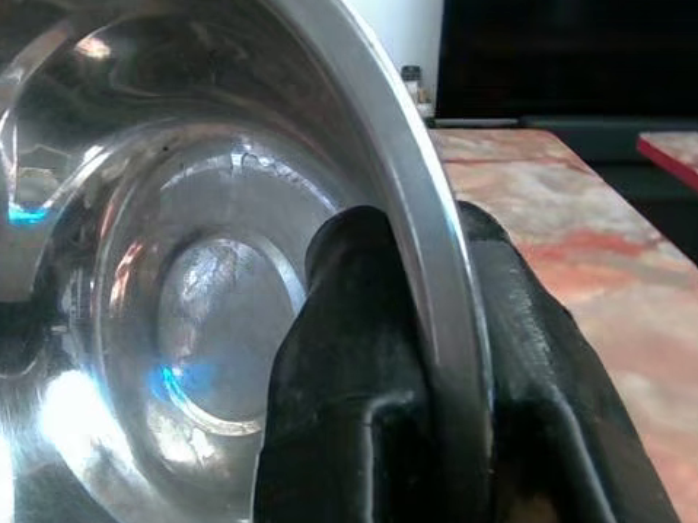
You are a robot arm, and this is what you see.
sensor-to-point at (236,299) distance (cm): 13
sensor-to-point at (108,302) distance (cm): 14
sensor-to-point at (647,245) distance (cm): 49
